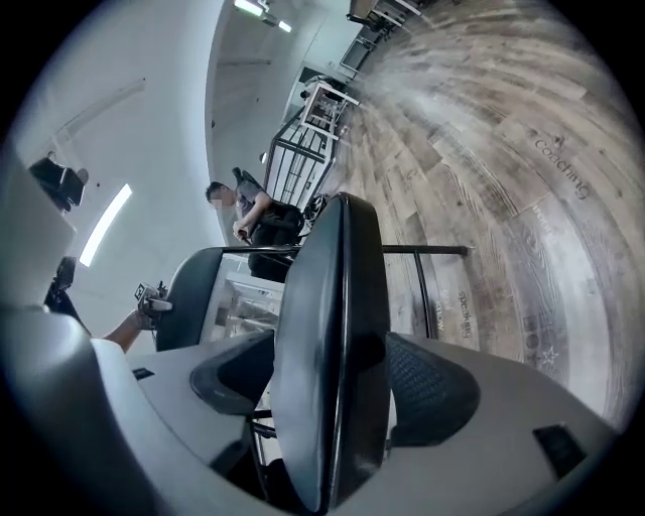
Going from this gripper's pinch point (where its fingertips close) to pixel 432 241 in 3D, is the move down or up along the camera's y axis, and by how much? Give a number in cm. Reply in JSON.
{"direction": "up", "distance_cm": 10.6}

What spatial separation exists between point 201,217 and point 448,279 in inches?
198.60

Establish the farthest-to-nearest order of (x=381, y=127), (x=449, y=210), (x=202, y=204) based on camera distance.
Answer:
(x=202, y=204) > (x=381, y=127) > (x=449, y=210)

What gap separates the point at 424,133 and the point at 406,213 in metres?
0.433

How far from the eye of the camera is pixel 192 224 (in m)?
3.731

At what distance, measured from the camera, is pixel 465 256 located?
337 millimetres

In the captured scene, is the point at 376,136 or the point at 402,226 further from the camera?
the point at 376,136

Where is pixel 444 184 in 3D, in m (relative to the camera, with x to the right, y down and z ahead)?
(0.417, -0.255, 0.430)

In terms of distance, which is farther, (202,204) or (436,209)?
(202,204)

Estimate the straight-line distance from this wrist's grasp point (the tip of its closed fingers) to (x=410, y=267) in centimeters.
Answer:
52.2

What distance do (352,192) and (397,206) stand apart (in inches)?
23.02

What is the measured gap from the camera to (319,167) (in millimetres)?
2447

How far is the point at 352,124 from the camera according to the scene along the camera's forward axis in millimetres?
1731

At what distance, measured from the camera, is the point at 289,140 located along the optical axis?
6.881ft

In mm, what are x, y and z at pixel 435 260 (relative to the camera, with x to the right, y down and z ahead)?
(346, 10, 425)

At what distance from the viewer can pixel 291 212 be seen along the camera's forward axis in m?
1.175

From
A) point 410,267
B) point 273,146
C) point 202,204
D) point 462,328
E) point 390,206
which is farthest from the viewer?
point 202,204

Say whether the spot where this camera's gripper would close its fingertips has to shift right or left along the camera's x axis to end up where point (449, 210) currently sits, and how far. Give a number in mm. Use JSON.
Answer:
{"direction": "right", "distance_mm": 407}

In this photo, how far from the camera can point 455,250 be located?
0.362m

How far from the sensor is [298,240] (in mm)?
1214

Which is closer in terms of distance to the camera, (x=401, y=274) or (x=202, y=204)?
(x=401, y=274)

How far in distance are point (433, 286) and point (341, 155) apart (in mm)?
1975

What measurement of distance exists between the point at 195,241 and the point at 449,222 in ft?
21.737

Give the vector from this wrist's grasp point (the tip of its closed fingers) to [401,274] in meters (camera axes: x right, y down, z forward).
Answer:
(0.292, 0.013, 0.438)

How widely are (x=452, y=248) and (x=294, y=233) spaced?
101.9 centimetres

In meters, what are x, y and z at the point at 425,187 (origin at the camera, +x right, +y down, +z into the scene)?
(0.394, -0.275, 0.514)

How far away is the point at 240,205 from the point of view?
1088 mm
